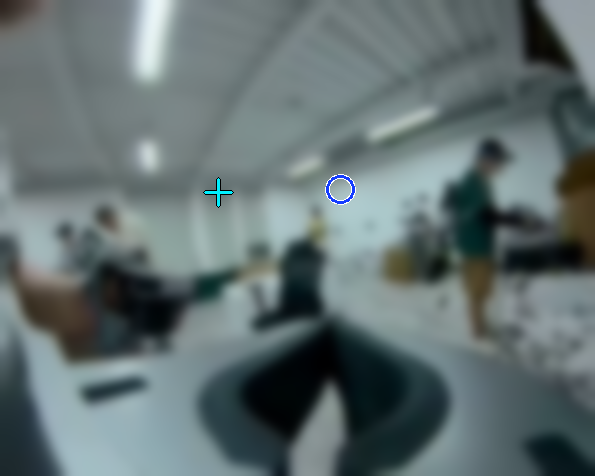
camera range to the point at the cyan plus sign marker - 4.86 metres
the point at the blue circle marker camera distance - 5.03 metres
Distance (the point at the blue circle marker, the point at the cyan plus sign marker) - 2.99 metres
